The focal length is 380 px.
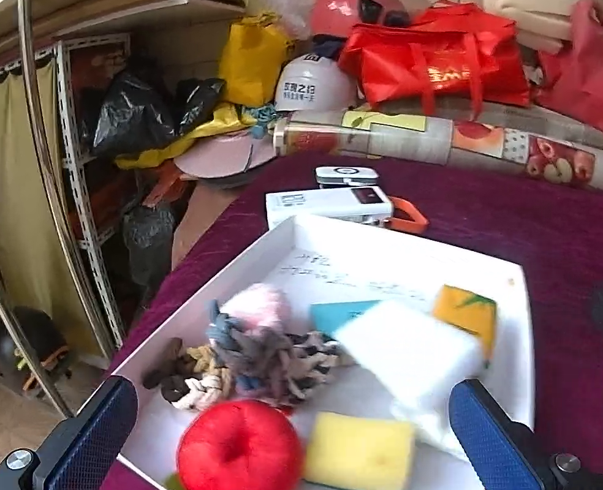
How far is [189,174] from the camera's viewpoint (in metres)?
0.913

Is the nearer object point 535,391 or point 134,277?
point 535,391

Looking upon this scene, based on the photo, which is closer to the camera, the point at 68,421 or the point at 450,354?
the point at 68,421

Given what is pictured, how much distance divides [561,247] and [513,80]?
1.478 feet

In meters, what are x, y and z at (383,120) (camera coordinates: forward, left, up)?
(0.688, -0.157, 0.241)

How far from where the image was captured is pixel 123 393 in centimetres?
9.4

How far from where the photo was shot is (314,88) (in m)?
0.847

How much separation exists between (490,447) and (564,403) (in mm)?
229

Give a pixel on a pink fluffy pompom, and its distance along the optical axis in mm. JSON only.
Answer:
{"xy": [257, 301], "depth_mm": 245}

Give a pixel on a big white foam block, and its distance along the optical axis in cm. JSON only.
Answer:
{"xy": [411, 362], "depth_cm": 19.9}

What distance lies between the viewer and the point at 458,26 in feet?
2.184

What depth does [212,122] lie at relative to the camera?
0.888m

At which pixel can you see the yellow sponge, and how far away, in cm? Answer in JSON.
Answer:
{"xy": [358, 455], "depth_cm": 17.7}

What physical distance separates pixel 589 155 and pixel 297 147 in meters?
0.608

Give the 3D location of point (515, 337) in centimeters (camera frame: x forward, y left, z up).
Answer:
(26.3, -17.3, -7.1)

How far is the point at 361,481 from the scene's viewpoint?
17.2cm

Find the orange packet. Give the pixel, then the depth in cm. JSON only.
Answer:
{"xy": [466, 315], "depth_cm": 24.5}

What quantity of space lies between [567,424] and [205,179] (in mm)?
855

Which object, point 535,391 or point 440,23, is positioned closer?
point 535,391

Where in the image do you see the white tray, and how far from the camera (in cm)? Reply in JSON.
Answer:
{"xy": [521, 369], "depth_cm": 22.4}

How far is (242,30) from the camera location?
2.533 feet

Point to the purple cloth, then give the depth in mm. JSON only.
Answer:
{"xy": [542, 221], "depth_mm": 488}

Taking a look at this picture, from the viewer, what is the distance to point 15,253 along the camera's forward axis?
988mm
